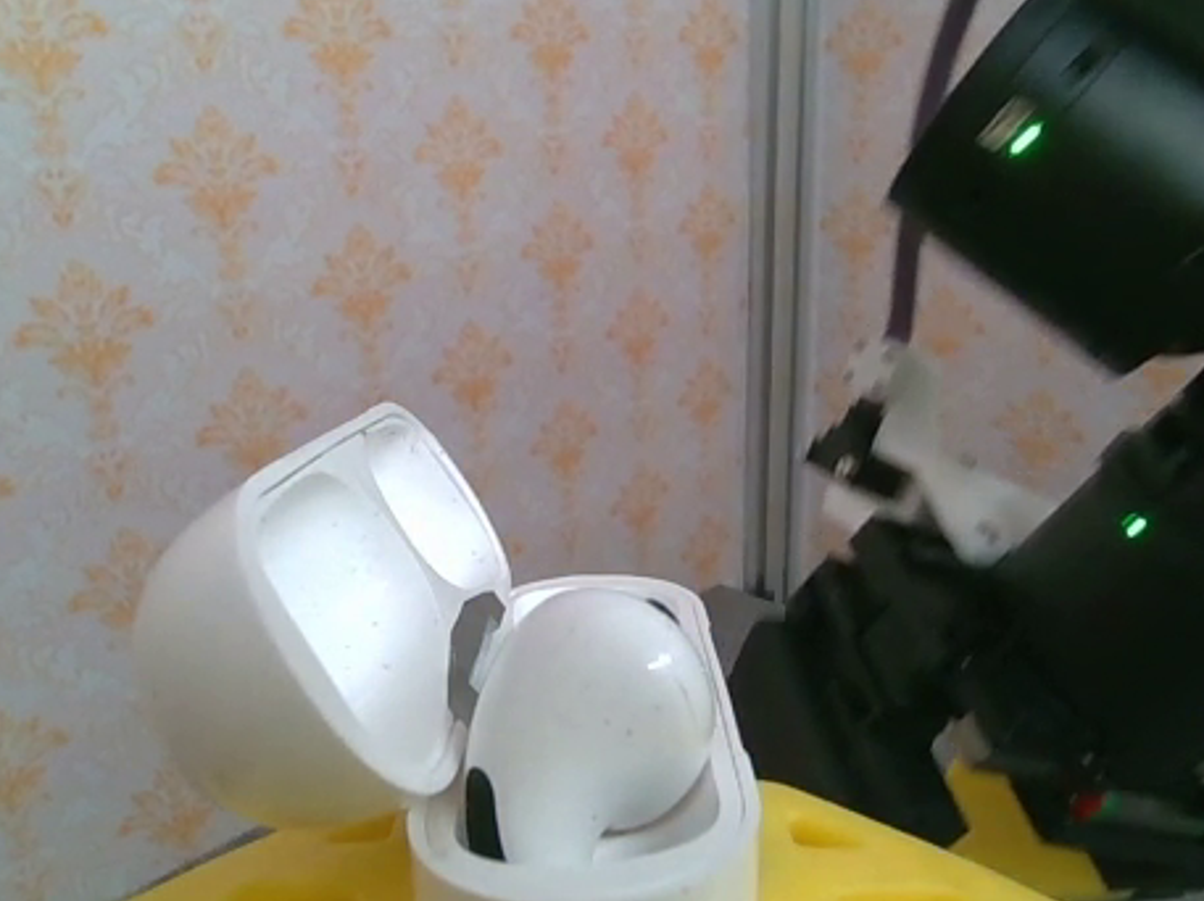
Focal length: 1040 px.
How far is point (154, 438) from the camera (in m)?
0.484
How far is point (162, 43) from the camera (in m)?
0.449
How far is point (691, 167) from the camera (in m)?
0.708
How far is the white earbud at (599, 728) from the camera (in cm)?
6.4
